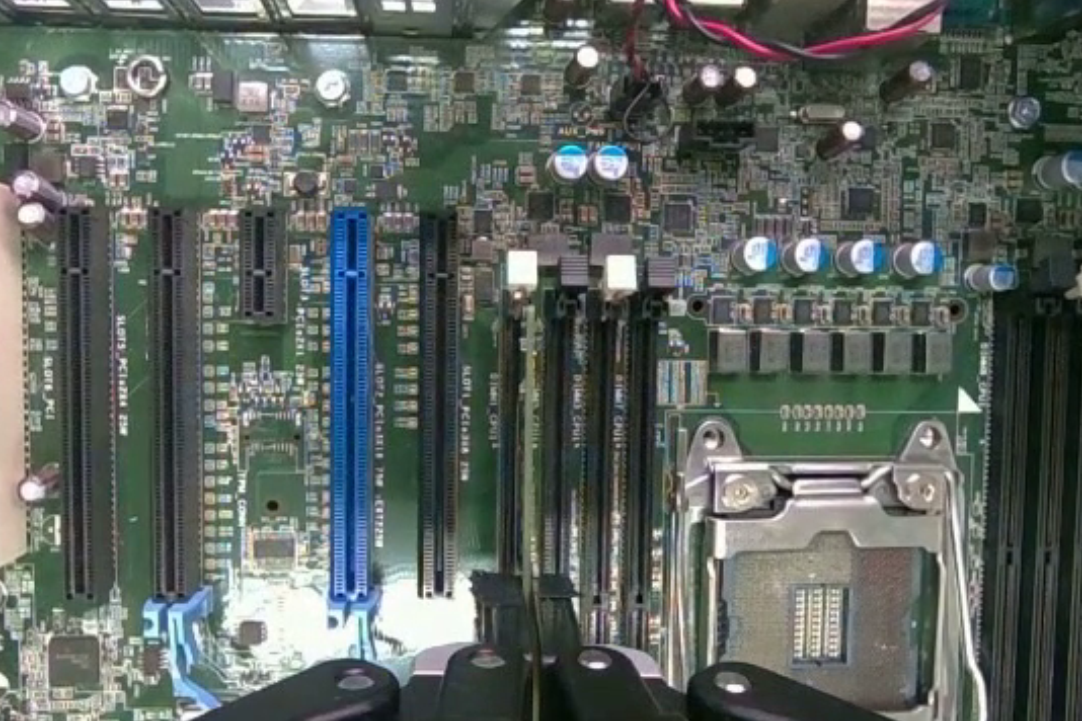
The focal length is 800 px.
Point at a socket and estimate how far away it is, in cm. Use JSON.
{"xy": [821, 596], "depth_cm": 19.7}
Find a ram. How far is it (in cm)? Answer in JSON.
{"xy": [533, 464], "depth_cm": 19.0}
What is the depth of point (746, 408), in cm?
19.6
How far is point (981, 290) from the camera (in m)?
0.197
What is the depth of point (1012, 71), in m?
0.197
